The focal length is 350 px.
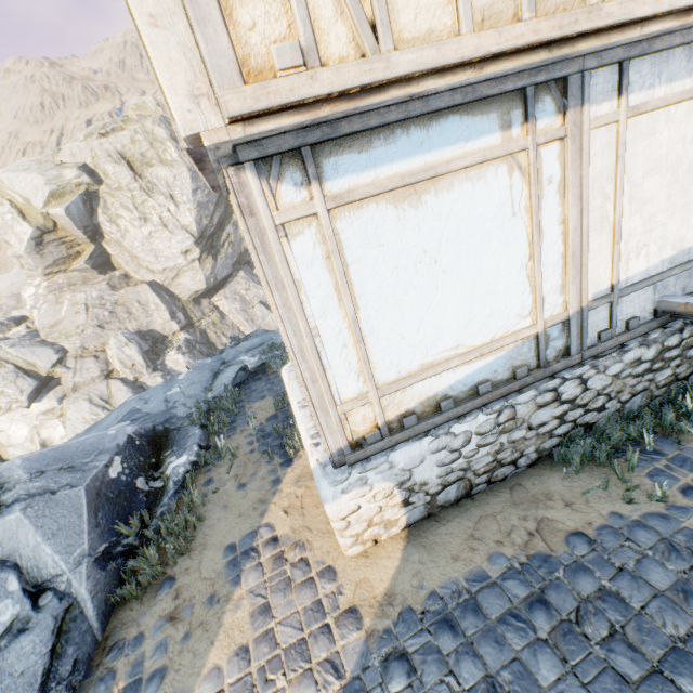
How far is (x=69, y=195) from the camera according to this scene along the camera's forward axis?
27.9 metres

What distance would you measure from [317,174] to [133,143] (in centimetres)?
3499

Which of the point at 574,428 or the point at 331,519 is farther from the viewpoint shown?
the point at 574,428

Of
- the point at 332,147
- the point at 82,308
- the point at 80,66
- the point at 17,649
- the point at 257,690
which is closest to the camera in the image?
the point at 332,147

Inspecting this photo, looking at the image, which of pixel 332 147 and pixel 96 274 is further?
pixel 96 274

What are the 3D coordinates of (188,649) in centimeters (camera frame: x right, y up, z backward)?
(-153, -293, -336)

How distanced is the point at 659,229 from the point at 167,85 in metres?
4.86

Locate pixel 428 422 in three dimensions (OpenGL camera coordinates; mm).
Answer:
(871, -814, -3693)

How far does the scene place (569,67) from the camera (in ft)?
9.53

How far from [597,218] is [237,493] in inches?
223

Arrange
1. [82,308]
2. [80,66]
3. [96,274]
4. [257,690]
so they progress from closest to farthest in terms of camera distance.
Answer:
[257,690]
[82,308]
[96,274]
[80,66]

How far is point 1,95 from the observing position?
70500 millimetres

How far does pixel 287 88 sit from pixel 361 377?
2.28 meters

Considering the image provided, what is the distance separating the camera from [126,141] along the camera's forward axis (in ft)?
94.0

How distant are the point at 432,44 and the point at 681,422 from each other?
15.3 feet

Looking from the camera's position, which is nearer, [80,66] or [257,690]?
[257,690]

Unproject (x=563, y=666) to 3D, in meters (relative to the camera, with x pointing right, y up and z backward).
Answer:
(1.60, -2.36, -2.56)

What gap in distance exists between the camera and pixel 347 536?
366 centimetres

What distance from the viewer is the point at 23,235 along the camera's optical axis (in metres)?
27.7

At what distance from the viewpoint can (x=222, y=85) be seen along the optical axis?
1803 mm

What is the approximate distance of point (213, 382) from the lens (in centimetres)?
857

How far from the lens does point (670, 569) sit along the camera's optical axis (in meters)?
2.91

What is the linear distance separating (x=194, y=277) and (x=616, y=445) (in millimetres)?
31912
